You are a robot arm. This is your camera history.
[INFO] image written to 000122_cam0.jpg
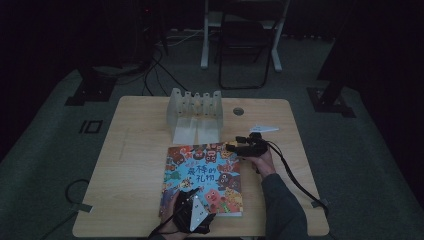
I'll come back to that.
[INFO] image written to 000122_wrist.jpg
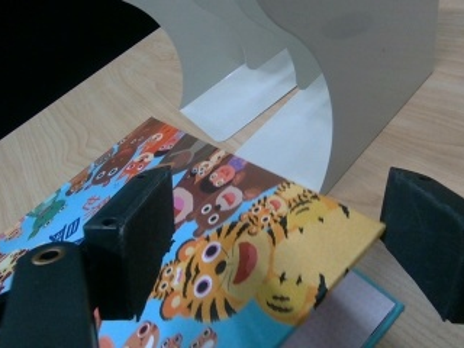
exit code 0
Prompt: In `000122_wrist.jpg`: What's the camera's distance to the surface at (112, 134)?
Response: Approximately 0.348 m.

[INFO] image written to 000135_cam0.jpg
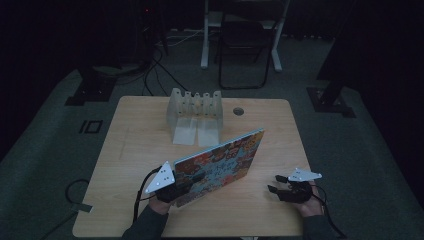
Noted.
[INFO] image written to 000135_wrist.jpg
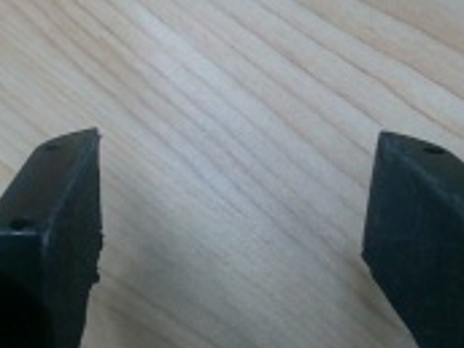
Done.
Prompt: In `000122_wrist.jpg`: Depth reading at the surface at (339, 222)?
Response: The camera is 0.113 m from the surface at (339, 222).

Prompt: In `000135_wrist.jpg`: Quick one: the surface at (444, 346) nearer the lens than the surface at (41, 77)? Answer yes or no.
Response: Yes

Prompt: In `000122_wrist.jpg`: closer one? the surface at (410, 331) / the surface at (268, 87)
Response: That would be the surface at (410, 331).

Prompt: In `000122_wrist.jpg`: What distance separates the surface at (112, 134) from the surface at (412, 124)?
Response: They're about 0.289 m apart.

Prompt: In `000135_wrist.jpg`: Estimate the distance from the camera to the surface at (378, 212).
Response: About 0.095 m.

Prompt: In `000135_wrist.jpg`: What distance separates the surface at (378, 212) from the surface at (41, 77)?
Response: Around 0.090 m, point to point.

